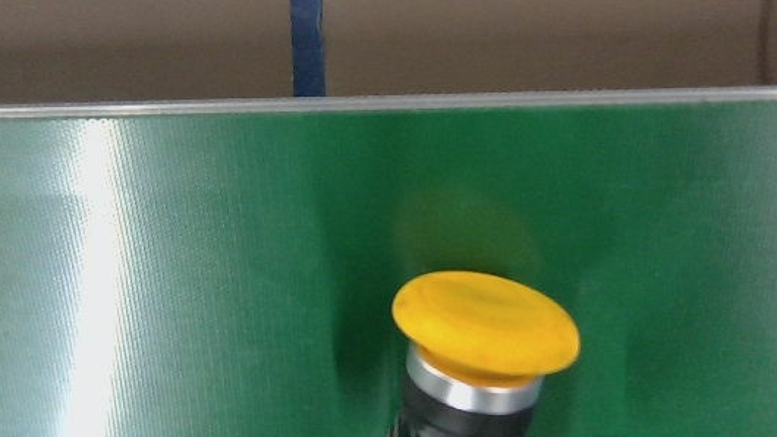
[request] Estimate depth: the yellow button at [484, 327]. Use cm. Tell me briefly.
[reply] Around 14.4 cm.
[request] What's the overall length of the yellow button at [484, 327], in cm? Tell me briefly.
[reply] Best guess, 3.9 cm.
